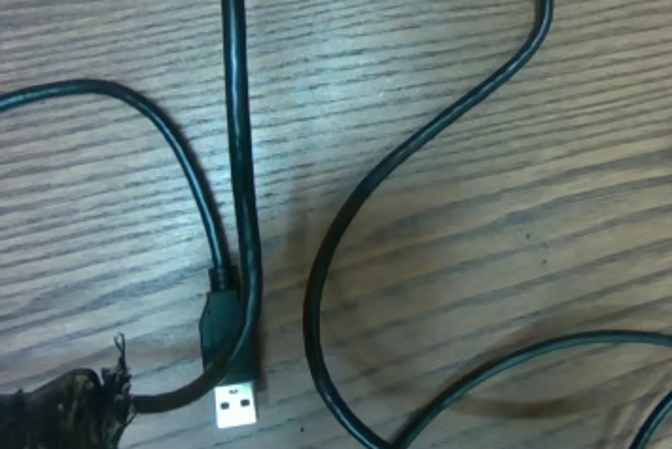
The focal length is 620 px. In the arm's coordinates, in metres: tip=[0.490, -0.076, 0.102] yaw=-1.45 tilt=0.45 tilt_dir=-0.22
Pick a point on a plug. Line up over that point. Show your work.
Plug: pixel (235, 408)
Spot straight below the gripper: (375, 284)
Error right in the picture ≈ -0.043 m
Error up in the picture ≈ -0.035 m
Picture right, in the arm's axes = (cos(yaw), sin(yaw)) = (cos(-1.45), sin(-1.45)) = (0.121, -0.993)
Picture up, in the arm's axes = (-sin(yaw), cos(yaw)) = (0.993, 0.121)
Move = error right × picture right + error up × picture up = -0.043 × (0.121, -0.993) + (-0.035) × (0.993, 0.121) = (-0.040, 0.038) m
New position = tip + move = (0.490, -0.076) + (-0.040, 0.038) = (0.450, -0.038) m
Distance to move = √((-0.040)² + 0.038²) = 0.055 m
Lined up before moving (within 0.02 m)? 0.055 ≥ 0.02, so no
